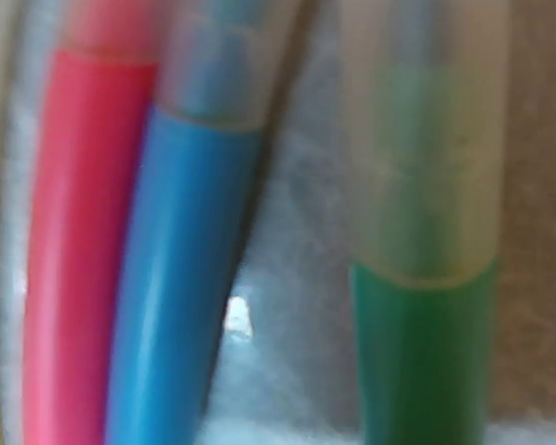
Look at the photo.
In the real scene, the surface at (352, 408) and the surface at (404, 275) are separated by two inches, point to point.
Depth-wise, of the surface at (290, 53) and the surface at (404, 275), the nearer is the surface at (404, 275).
Of the surface at (474, 22) and the surface at (43, 181), the camera is farther from the surface at (43, 181).
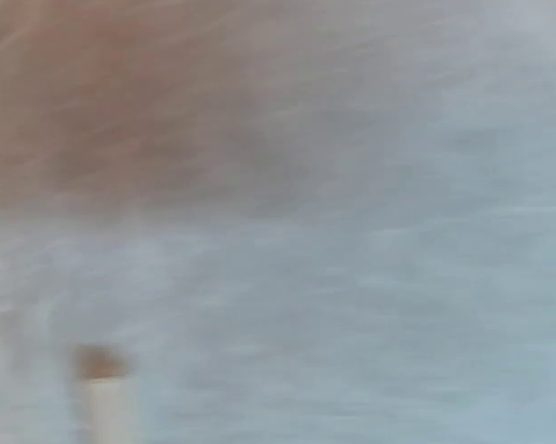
In the real scene, the surface at (118, 311) and the surface at (268, 98) are separated by four inches, point to point.
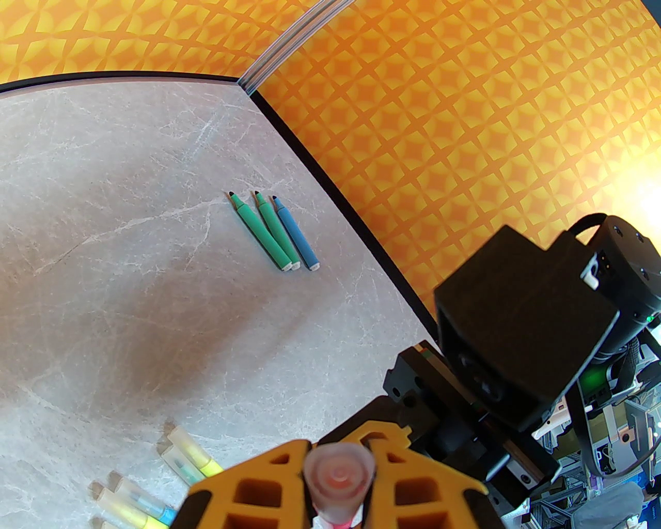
In the real scene, the surface at (163, 476) and the surface at (87, 89) are separated by seventeen inches, point to point.
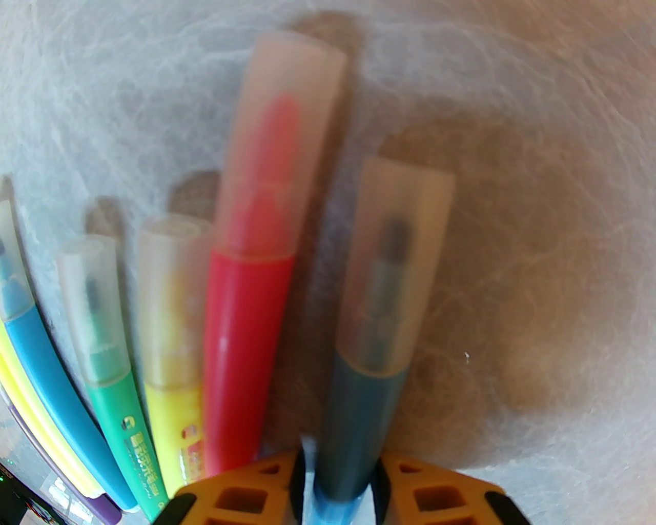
In the real scene, the surface at (542, 509) and the surface at (137, 358) are separated by seven inches, point to point.
